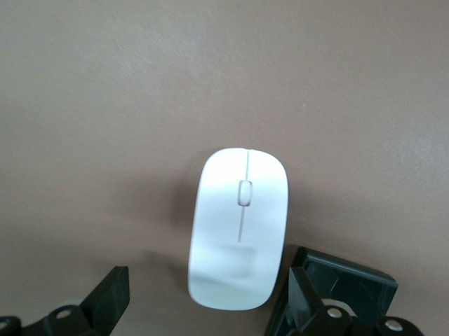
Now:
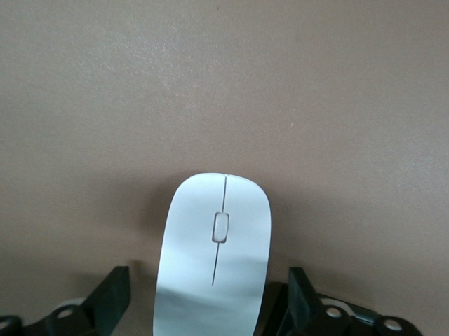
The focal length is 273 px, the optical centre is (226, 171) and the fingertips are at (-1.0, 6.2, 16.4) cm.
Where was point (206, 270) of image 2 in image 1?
[233, 231]
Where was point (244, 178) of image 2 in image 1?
[264, 152]
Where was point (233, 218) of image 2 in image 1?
[256, 185]
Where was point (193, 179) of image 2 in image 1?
[220, 153]
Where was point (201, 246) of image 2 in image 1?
[229, 210]
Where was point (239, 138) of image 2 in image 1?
[258, 118]
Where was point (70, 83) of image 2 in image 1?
[114, 75]
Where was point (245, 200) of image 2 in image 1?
[266, 171]
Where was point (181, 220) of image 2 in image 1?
[211, 189]
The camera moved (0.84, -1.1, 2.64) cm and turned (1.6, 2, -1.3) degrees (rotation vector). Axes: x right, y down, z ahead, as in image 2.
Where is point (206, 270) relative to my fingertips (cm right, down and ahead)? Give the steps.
Match in image 1: (233, 231)
Lens distortion: small
With the camera's turn undone = (233, 231) rotated by (-1.6, -2, 1.3) degrees = (222, 239)
Shift in y = 239 - 270 = -31 px
Pixels from centre = 239 - 171 = 68 px
Depth = (focal length * move down - pixels from centre * move ahead) / shift = (273 * (-1.1) - 68 * 2.64) / (-31) = (-300.3 - 179.52) / (-31) = -479.82 / (-31) = 15.5 cm
Right of the camera = (x - centre x) * depth / focal length = (206 - 226) * 15.5 / 273 = -1.1 cm
Down from the camera = (y - centre y) * depth / focal length = (270 - 171) * 15.5 / 273 = 5.6 cm
From the fingertips = (right, down, depth) - fingertips = (-1.1, 5.6, 15.5) - (-1.0, 6.2, 16.4) = (-0.1, -0.6, -0.9) cm
Is that point where the fingertips would close? yes
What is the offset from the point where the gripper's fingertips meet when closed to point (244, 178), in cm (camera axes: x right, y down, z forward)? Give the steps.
Match in image 1: (264, 152)
Lens distortion: small
With the camera's turn undone = (264, 152) rotated by (-1.6, -2, 1.3) degrees = (255, 160)
Shift in y = 160 - 178 = -18 px
Pixels from centre = 160 - 171 = -11 px
Depth = (focal length * move down - pixels from centre * move ahead) / shift = (273 * (-1.1) - (-11) * 2.64) / (-18) = (-300.3 - (-29.04)) / (-18) = -271.26 / (-18) = 15.1 cm
Right of the camera = (x - centre x) * depth / focal length = (244 - 226) * 15.1 / 273 = 1.0 cm
Down from the camera = (y - centre y) * depth / focal length = (178 - 171) * 15.1 / 273 = 0.4 cm
From the fingertips = (right, down, depth) - fingertips = (1.0, 0.4, 15.1) - (-1.0, 6.2, 16.4) = (2.0, -5.8, -1.3) cm
Is that point where the fingertips would close? no
